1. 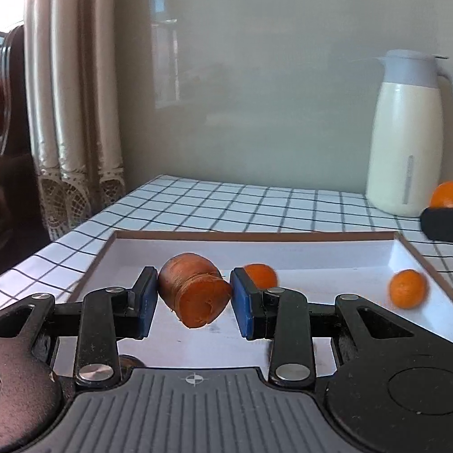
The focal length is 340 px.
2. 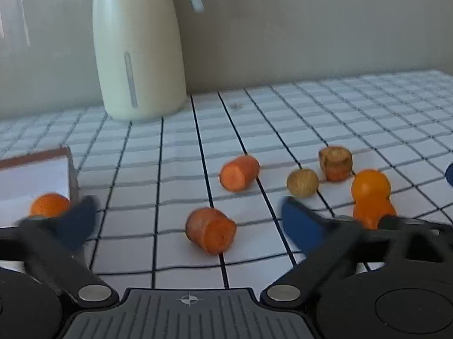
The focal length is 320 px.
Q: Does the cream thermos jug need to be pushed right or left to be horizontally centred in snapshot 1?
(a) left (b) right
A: a
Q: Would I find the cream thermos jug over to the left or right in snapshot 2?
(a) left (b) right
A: a
